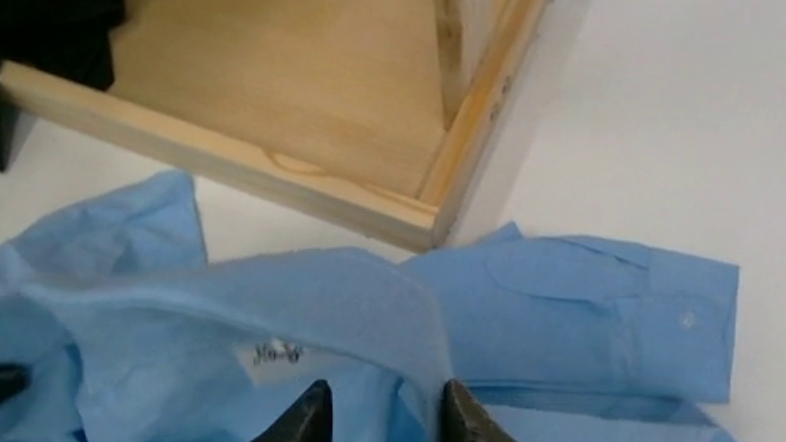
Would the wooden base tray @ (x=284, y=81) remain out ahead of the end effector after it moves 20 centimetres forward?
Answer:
yes
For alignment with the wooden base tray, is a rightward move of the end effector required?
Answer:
no
